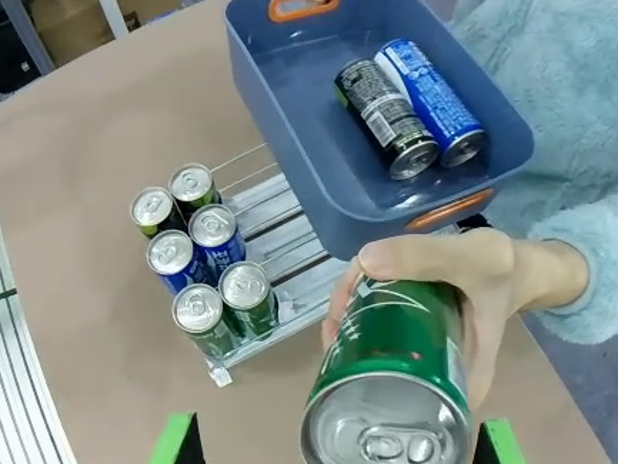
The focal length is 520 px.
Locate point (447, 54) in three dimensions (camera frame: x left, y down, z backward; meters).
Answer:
(-0.135, -0.178, -0.481)

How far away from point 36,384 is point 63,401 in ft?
0.635

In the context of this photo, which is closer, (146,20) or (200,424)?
(200,424)

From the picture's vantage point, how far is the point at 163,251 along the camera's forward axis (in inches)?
21.02

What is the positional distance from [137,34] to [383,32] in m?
0.549

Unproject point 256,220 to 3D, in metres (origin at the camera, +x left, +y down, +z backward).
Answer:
(0.072, -0.016, -0.700)

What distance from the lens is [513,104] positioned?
42.1 cm

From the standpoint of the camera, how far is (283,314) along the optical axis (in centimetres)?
63.5

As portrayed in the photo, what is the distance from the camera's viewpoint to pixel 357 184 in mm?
462

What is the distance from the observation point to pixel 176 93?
0.821 meters

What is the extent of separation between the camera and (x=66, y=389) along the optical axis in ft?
1.997

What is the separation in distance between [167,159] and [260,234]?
202 millimetres

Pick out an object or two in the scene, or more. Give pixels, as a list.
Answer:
- green aluminium drink can (388, 387)

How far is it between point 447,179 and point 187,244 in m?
0.272

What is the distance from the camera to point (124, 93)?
83.0cm

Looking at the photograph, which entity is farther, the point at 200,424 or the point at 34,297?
the point at 34,297

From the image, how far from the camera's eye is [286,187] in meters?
0.721

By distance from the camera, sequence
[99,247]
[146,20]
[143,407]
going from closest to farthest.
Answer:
[143,407]
[99,247]
[146,20]
